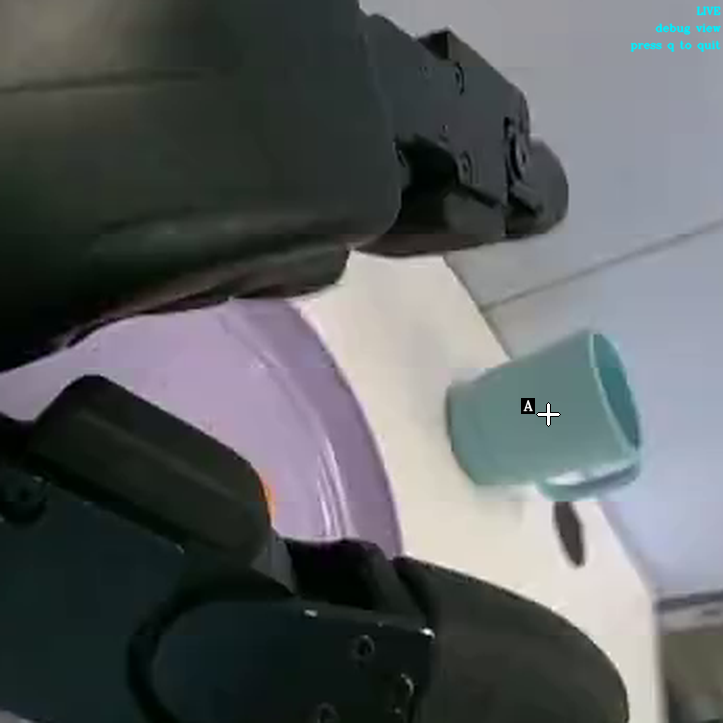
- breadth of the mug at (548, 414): 10.8 cm
